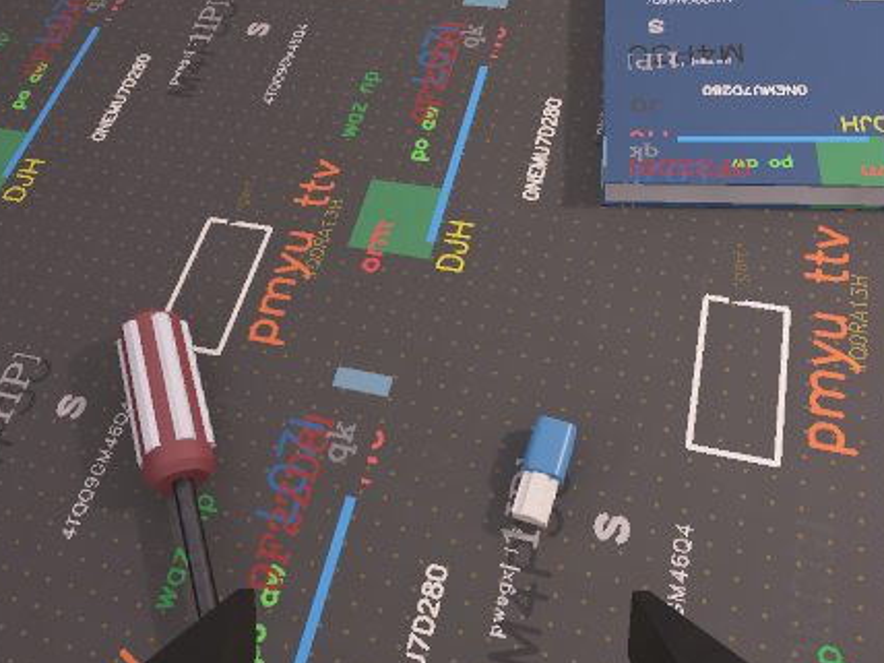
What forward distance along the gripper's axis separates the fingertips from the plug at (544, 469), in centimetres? approximately 9 centimetres
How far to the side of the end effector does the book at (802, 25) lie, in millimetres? 157 millimetres to the right
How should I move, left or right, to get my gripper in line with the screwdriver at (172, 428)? left
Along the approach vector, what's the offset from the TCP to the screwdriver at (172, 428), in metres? approximately 0.11 metres
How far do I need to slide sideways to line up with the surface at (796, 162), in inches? 5 inches to the right
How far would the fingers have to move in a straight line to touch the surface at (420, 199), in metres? approximately 0.20 metres
